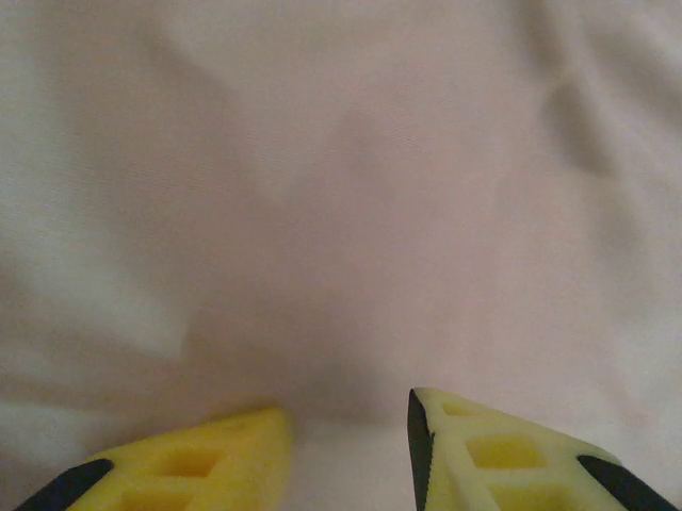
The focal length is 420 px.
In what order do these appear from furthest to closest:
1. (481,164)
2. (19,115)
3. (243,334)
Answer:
1. (481,164)
2. (243,334)
3. (19,115)

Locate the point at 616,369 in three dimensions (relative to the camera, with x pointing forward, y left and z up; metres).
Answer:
(0.158, -0.107, -0.043)

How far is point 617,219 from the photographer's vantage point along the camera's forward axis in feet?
0.454

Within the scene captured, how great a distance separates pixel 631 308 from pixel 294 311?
0.135 metres

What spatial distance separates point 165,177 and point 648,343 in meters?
0.187

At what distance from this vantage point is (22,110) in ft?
0.201

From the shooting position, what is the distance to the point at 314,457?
0.100 meters

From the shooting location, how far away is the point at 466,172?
103 mm

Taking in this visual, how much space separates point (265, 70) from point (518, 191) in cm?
7.4

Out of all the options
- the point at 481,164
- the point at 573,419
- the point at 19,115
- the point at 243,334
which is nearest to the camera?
the point at 19,115

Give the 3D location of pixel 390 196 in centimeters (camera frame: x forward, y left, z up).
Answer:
(9.4, -1.2, 1.4)

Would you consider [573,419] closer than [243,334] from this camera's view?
No

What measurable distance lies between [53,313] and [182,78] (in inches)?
1.76

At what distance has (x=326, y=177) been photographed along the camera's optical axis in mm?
86

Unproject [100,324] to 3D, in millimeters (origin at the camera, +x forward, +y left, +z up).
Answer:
(72, 41, -12)

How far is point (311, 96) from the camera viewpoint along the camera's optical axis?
0.081m

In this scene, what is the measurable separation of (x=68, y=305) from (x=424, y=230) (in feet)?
0.245

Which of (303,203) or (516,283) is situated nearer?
(303,203)

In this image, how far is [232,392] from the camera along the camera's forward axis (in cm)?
8.7

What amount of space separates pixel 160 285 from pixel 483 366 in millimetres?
92

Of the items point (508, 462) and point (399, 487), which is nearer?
point (508, 462)

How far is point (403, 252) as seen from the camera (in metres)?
0.100

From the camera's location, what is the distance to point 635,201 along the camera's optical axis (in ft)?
0.462
